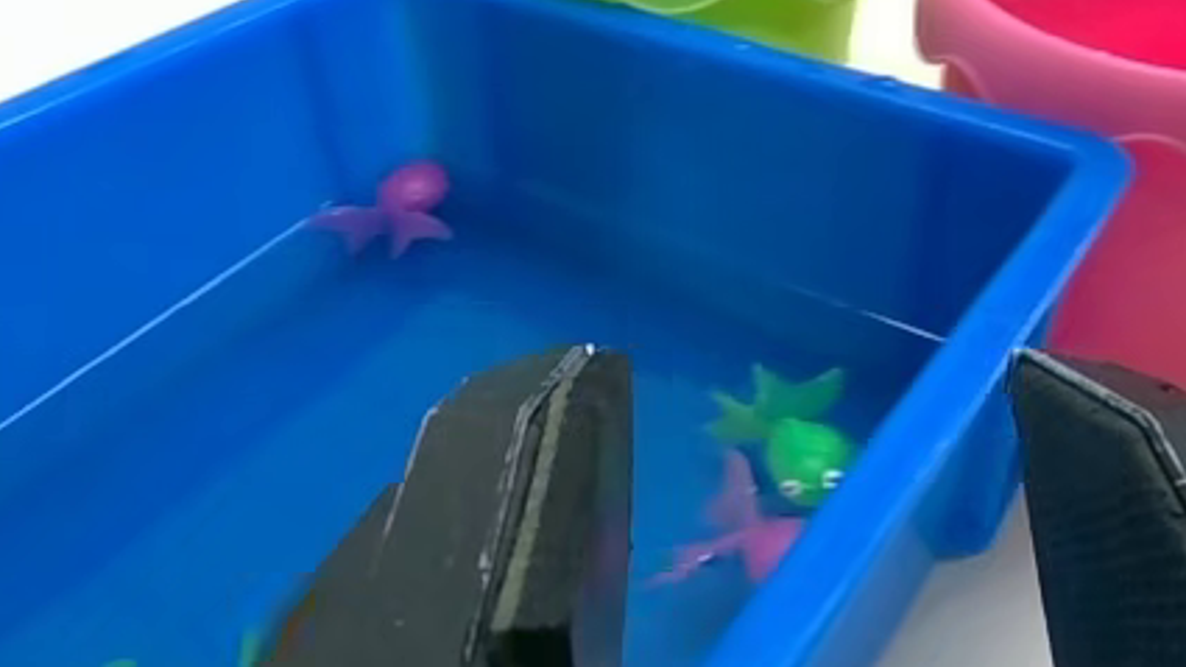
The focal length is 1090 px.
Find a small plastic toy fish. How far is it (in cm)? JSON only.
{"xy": [807, 453], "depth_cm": 22.6}
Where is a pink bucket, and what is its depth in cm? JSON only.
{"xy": [1173, 32], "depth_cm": 29.2}
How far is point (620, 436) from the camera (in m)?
0.082
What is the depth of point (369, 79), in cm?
27.1
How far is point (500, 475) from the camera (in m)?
0.067
